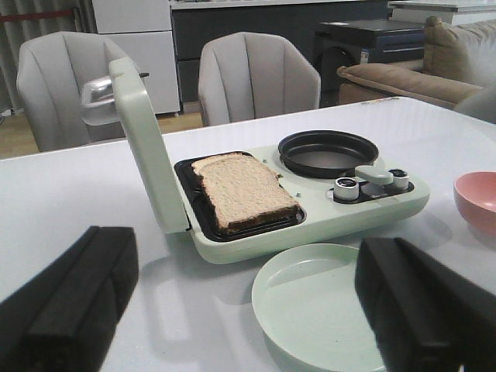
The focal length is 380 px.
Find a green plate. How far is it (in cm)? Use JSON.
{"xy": [307, 308], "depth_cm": 42.4}
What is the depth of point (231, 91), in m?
1.446
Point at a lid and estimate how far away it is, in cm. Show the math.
Position in the image: (133, 105)
Edges: (131, 151), (163, 140)
Size in the image = √((163 - 131)² + (151 - 140)²) = 34 px
True size ≈ 3.2 cm
Distance = focal length · true size / size in the image = 380 · 3.2 / 34 = 35.8 cm
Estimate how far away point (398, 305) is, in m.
0.083
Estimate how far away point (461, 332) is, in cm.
7.4
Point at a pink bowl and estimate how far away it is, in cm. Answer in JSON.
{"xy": [474, 187], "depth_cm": 58.4}
